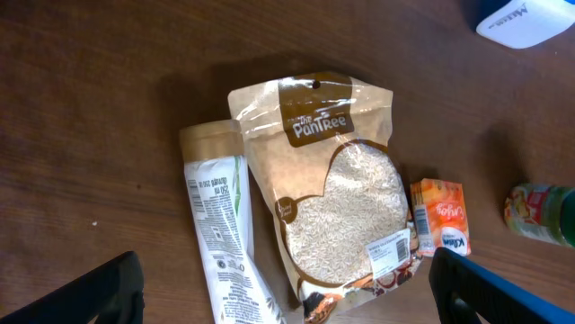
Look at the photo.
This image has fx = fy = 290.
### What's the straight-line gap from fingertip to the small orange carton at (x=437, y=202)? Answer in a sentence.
It's 253 millimetres.

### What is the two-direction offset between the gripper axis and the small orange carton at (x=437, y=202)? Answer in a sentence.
It's 153 millimetres to the right and 94 millimetres down.

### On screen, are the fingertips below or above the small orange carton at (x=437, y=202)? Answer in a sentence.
The fingertips appear below the small orange carton at (x=437, y=202) in the shot.

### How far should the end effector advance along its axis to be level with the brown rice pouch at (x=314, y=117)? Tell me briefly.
Still 192 millimetres.

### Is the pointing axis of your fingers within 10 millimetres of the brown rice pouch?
no

